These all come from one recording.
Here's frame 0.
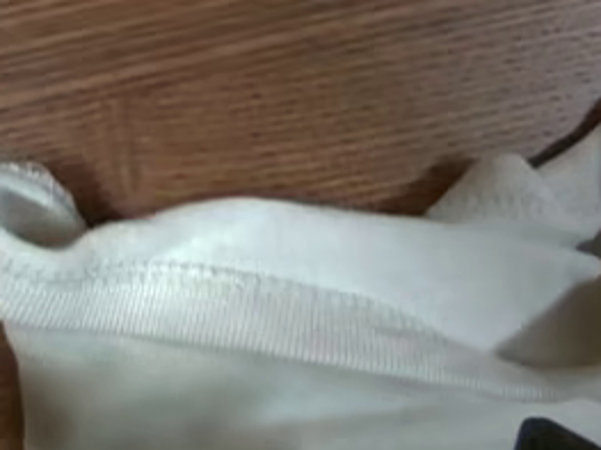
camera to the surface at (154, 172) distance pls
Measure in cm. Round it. 14
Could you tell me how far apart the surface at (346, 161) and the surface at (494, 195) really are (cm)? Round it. 3
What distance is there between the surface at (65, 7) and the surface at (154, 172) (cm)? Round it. 4
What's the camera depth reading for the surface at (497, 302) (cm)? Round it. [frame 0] 16
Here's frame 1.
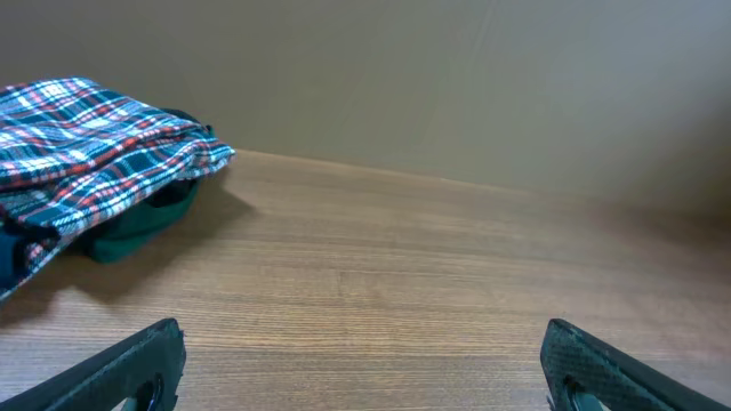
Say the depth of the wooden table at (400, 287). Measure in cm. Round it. 39
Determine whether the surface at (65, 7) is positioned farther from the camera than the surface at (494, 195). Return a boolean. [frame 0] False
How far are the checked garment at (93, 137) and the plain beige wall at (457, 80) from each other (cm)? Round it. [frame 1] 49
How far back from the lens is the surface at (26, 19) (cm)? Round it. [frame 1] 46
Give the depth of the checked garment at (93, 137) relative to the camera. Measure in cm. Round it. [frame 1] 38
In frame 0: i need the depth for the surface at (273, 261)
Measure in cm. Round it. 14
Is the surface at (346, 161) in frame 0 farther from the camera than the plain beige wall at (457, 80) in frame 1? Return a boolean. False
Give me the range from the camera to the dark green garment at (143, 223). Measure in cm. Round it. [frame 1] 34
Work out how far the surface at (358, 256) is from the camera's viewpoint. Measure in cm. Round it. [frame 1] 42
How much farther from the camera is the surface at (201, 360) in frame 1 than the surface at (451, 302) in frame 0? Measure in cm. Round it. 11
